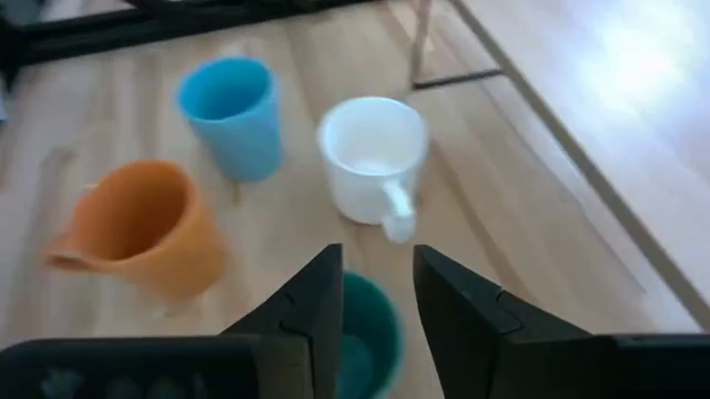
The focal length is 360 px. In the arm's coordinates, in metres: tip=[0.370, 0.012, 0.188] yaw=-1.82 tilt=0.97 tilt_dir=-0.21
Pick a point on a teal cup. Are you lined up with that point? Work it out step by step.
Teal cup: pixel (371, 338)
Where the gripper would land if lowered straight down: (383, 347)
Offset right in the image ≈ -0.007 m
Offset up in the image ≈ 0.014 m
Image right, in the arm's axes = (cos(yaw), sin(yaw)) = (cos(-1.82), sin(-1.82)) = (-0.247, -0.969)
Image up, in the arm's axes = (-sin(yaw), cos(yaw)) = (0.969, -0.247)
Move = offset right × image right + offset up × image up = -0.007 × (-0.247, -0.969) + 0.014 × (0.969, -0.247) = (0.015, 0.003) m
Goal = tip + move = (0.370, 0.012) + (0.015, 0.003) = (0.385, 0.015) m
Length of the move = √(0.015² + 0.003²) = 0.015 m
Lined up (within 0.02 m)? 0.015 < 0.02, so yes
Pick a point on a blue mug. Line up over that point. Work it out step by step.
Blue mug: pixel (227, 101)
Where the gripper would land if lowered straight down: (383, 347)
Offset right in the image ≈ -0.146 m
Offset up in the image ≈ 0.241 m
Image right, in the arm's axes = (cos(yaw), sin(yaw)) = (cos(-1.82), sin(-1.82)) = (-0.247, -0.969)
Image up, in the arm's axes = (-sin(yaw), cos(yaw)) = (0.969, -0.247)
Move = offset right × image right + offset up × image up = -0.146 × (-0.247, -0.969) + 0.241 × (0.969, -0.247) = (0.270, 0.082) m
Goal = tip + move = (0.370, 0.012) + (0.270, 0.082) = (0.640, 0.094) m
Length of the move = √(0.270² + 0.082²) = 0.282 m
Lined up before the move (within 0.02 m)? 0.282 ≥ 0.02, so no
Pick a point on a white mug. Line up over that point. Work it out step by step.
White mug: pixel (373, 132)
Where the gripper would land if lowered straight down: (383, 347)
Offset right in the image ≈ 0.000 m
Offset up in the image ≈ 0.186 m
Image right, in the arm's axes = (cos(yaw), sin(yaw)) = (cos(-1.82), sin(-1.82)) = (-0.247, -0.969)
Image up, in the arm's axes = (-sin(yaw), cos(yaw)) = (0.969, -0.247)
Move = offset right × image right + offset up × image up = 0.000 × (-0.247, -0.969) + 0.186 × (0.969, -0.247) = (0.180, -0.046) m
Goal = tip + move = (0.370, 0.012) + (0.180, -0.046) = (0.550, -0.034) m
Length of the move = √(0.180² + (-0.046)²) = 0.186 m
Lined up before the move (within 0.02 m)? 0.186 ≥ 0.02, so no
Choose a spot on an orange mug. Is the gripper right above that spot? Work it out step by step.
Orange mug: pixel (141, 234)
Where the gripper would land if lowered straight down: (383, 347)
Offset right in the image ≈ -0.198 m
Offset up in the image ≈ 0.099 m
Image right, in the arm's axes = (cos(yaw), sin(yaw)) = (cos(-1.82), sin(-1.82)) = (-0.247, -0.969)
Image up, in the arm's axes = (-sin(yaw), cos(yaw)) = (0.969, -0.247)
Move = offset right × image right + offset up × image up = -0.198 × (-0.247, -0.969) + 0.099 × (0.969, -0.247) = (0.145, 0.167) m
Goal = tip + move = (0.370, 0.012) + (0.145, 0.167) = (0.515, 0.179) m
Length of the move = √(0.145² + 0.167²) = 0.221 m
Lined up (within 0.02 m)? 0.221 ≥ 0.02, so no
